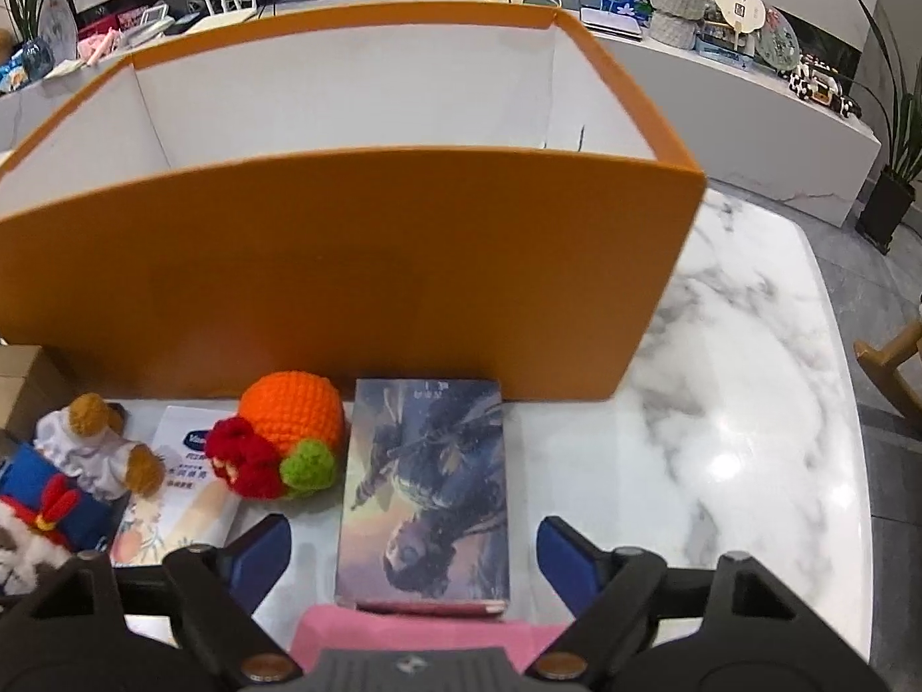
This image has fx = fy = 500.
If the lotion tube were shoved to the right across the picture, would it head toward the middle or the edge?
The middle.
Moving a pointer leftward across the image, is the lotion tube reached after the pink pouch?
Yes.
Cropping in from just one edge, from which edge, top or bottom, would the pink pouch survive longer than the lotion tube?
Top.
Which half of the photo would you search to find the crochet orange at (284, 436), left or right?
Left.
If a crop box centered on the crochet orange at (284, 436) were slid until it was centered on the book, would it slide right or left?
Right.
